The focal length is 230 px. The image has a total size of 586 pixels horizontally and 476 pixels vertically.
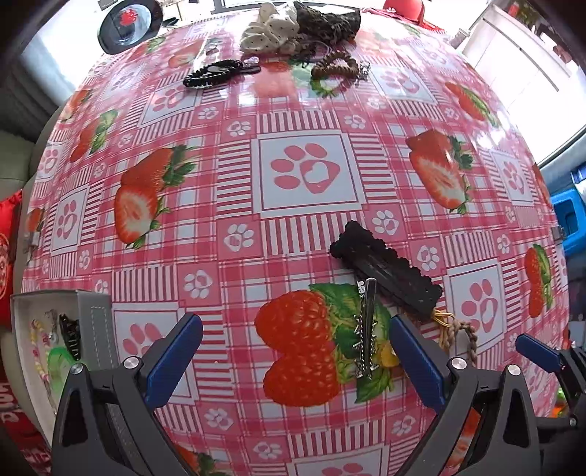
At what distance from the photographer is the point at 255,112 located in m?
0.17

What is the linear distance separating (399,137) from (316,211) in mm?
108

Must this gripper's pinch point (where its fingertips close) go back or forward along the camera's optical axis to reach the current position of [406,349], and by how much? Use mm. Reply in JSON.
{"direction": "back", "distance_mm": 45}

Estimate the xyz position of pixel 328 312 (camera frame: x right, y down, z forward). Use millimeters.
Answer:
(21, 39, 134)

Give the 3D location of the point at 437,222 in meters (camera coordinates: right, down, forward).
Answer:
(0.110, -0.021, 0.149)

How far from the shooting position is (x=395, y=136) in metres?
0.17

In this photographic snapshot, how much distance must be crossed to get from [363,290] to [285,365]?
6.7 cm

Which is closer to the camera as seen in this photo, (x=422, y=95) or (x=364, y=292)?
(x=364, y=292)

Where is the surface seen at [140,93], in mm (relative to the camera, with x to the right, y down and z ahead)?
(-198, -200, 187)

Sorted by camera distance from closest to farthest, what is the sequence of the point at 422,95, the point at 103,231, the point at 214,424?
the point at 214,424
the point at 103,231
the point at 422,95

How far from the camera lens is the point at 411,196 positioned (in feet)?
0.50

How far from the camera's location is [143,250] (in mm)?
142

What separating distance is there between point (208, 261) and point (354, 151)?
135mm

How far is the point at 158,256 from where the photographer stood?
0.14 metres

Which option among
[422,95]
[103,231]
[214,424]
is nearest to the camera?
[214,424]

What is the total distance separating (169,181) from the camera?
0.15 m

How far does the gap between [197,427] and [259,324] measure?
9.7cm

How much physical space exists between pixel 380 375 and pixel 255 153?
18.2cm

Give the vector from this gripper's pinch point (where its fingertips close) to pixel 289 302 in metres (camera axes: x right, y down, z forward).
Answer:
(-0.003, -0.002, 0.005)

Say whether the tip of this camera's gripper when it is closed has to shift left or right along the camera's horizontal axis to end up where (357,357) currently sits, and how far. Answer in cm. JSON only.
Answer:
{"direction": "right", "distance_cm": 4.0}

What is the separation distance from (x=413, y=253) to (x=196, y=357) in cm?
16.4

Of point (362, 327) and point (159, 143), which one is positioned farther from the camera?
point (159, 143)

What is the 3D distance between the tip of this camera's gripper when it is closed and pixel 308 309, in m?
0.01

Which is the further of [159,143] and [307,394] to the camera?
[159,143]

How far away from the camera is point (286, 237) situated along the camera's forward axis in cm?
14.5

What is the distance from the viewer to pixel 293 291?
0.14 m

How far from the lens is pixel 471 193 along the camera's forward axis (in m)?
0.15
